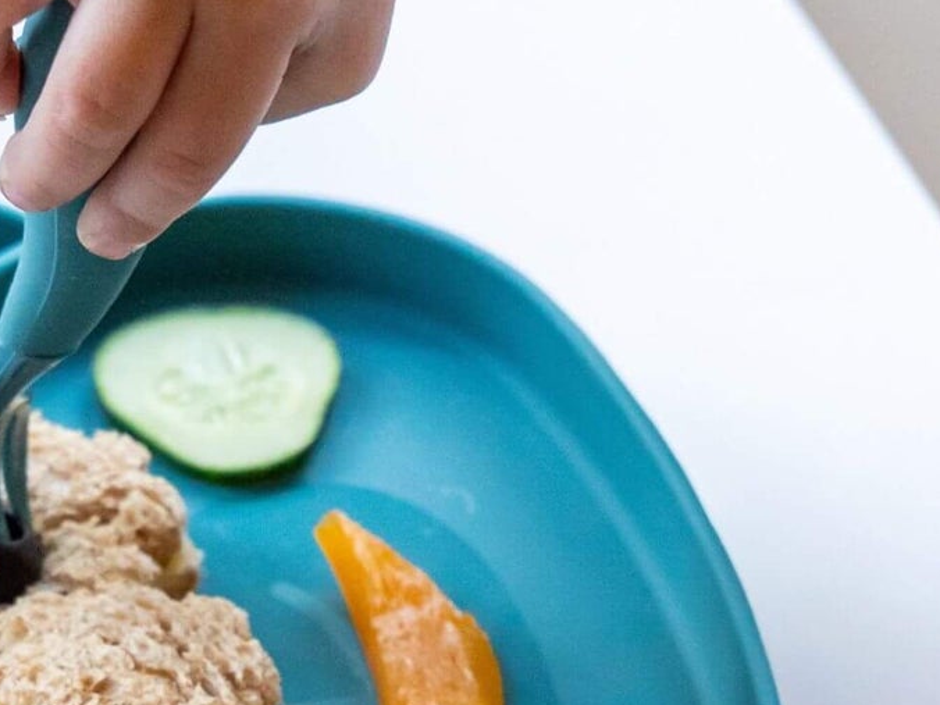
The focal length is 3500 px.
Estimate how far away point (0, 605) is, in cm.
59.5
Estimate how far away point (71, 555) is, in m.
0.60
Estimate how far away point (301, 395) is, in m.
0.64
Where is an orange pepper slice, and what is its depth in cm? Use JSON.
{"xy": [419, 670], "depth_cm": 59.3}
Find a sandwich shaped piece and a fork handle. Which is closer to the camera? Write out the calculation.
Sandwich shaped piece: pixel (71, 529), depth ≈ 60.2 cm
Fork handle: pixel (52, 237), depth ≈ 54.4 cm
Depths: 54.4 < 60.2
Closer: fork handle
